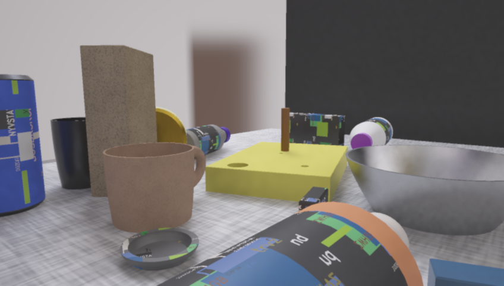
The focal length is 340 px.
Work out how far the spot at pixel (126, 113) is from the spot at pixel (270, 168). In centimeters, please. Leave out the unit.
15

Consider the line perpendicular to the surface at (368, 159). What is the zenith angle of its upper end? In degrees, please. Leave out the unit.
65

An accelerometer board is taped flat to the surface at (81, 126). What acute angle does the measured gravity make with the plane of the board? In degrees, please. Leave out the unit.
0

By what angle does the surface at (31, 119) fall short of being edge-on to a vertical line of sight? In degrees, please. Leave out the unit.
0

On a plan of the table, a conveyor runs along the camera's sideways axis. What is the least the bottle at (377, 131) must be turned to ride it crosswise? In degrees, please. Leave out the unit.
28

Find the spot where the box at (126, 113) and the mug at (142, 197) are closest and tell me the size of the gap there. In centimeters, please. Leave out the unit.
3

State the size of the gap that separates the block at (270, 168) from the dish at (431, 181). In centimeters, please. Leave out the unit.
2

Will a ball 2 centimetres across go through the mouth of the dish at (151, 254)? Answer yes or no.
yes

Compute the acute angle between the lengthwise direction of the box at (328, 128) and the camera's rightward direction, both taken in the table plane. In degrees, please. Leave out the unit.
42

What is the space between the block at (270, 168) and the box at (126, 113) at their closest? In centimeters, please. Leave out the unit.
7

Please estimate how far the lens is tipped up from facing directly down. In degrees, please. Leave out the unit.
81

